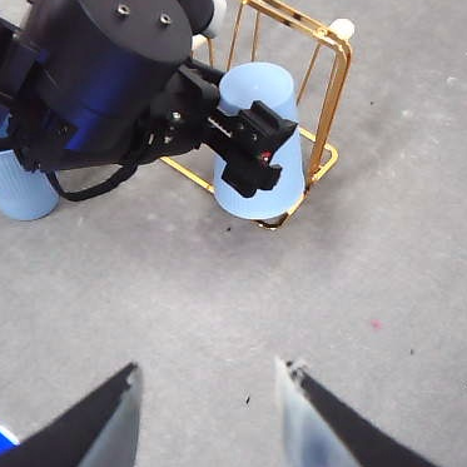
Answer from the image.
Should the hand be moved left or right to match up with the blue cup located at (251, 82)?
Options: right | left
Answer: right
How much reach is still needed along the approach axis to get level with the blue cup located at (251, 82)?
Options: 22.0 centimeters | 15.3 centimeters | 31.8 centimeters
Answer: 31.8 centimeters
